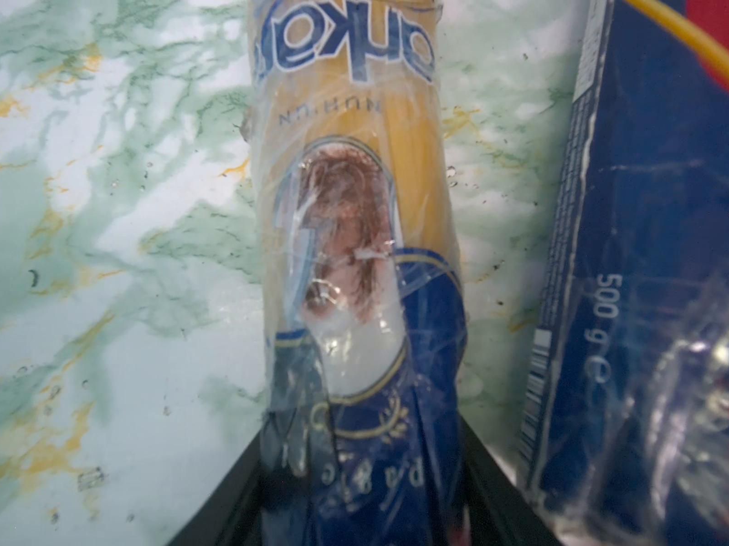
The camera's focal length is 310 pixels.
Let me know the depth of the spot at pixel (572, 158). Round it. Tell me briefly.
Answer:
Roughly 4 inches.
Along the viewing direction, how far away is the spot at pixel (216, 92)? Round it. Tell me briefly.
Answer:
4 inches from the camera.
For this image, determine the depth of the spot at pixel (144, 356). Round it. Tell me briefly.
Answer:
4 inches, roughly.
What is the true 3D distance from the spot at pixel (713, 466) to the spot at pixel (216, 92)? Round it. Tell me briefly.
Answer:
7 inches or so.
